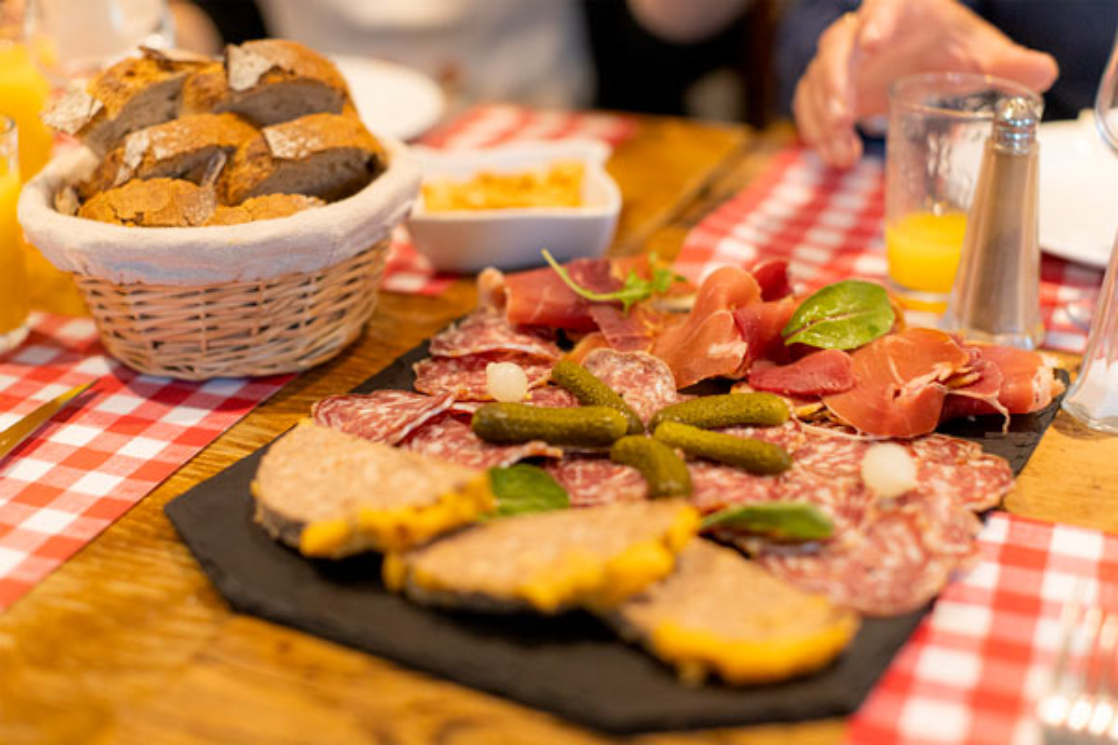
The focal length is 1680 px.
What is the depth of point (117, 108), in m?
0.739
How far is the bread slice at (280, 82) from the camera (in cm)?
74.5
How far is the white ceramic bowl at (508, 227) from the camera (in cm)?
85.5
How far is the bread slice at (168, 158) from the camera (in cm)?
71.7
